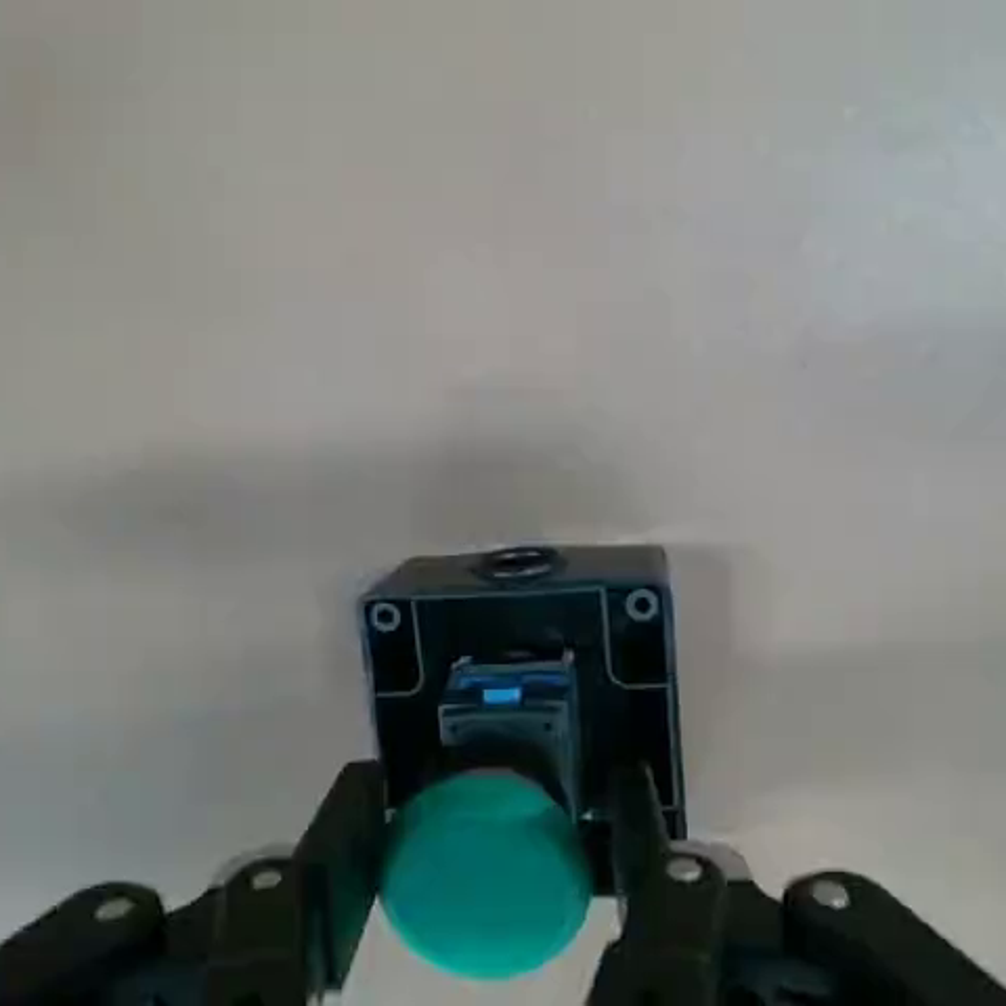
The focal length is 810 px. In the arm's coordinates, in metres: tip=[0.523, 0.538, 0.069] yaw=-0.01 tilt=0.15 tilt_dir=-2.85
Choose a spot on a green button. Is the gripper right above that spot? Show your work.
Green button: pixel (489, 877)
Spot straight below the gripper: (500, 790)
Gap right in the picture ~ 0.003 m
Gap up in the picture ~ -0.003 m
Picture right, in the arm's axes = (cos(yaw), sin(yaw)) = (cos(-0.01), sin(-0.01)) = (1.000, -0.010)
Picture up, in the arm's axes = (-sin(yaw), cos(yaw)) = (0.010, 1.000)
Move = gap right * picture right + gap up * picture up = 0.003 * (1.000, -0.010) + (-0.003) * (0.010, 1.000) = (0.003, -0.003) m
Goal = tip + move = (0.523, 0.538) + (0.003, -0.003) = (0.526, 0.535) m
Length of the move = sqrt(0.003**2 + (-0.003)**2) = 0.004 m
Lined up (within 0.02 m)? 0.004 < 0.02, so yes
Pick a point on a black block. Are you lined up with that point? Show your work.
Black block: pixel (522, 610)
Spot straight below the gripper: (500, 790)
Gap right in the picture ~ 0.000 m
Gap up in the picture ~ 0.027 m
Picture right, in the arm's axes = (cos(yaw), sin(yaw)) = (cos(-0.01), sin(-0.01)) = (1.000, -0.010)
Picture up, in the arm's axes = (-sin(yaw), cos(yaw)) = (0.010, 1.000)
Move = gap right * picture right + gap up * picture up = 0.000 * (1.000, -0.010) + 0.027 * (0.010, 1.000) = (0.000, 0.027) m
Goal = tip + move = (0.523, 0.538) + (0.000, 0.027) = (0.523, 0.565) m
Length of the move = sqrt(0.000**2 + 0.027**2) = 0.027 m
Lined up (within 0.02 m)? 0.027 >= 0.02, so no
